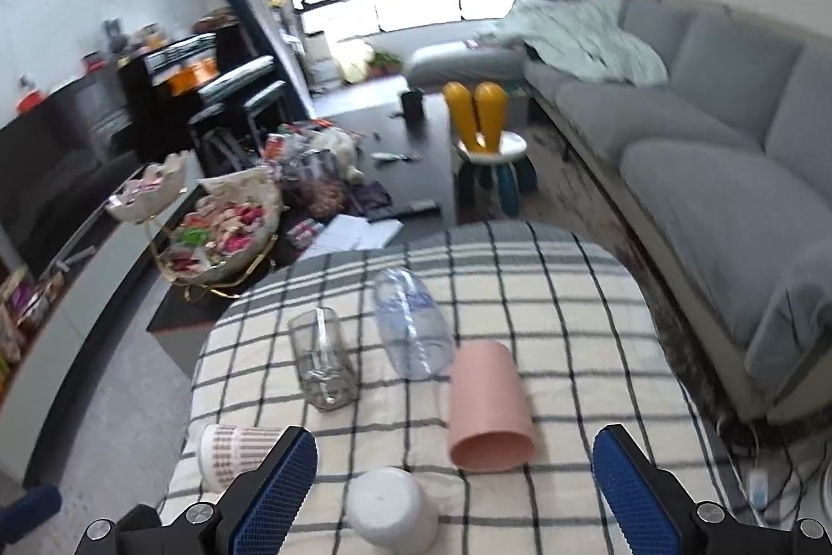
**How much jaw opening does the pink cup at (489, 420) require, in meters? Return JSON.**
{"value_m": 0.065}

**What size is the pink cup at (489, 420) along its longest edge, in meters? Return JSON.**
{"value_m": 0.119}

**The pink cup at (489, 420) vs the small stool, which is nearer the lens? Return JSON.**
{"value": "pink cup"}

